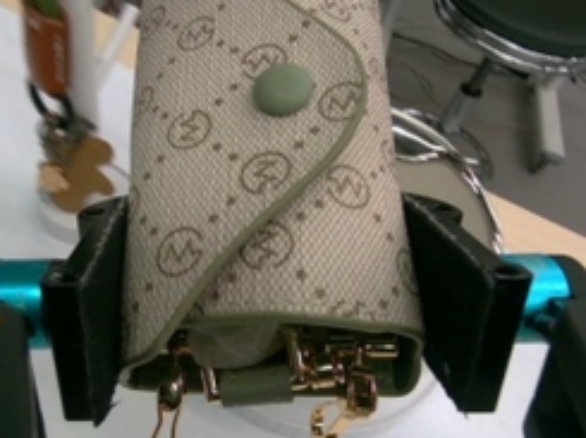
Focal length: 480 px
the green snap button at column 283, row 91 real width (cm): 1.1
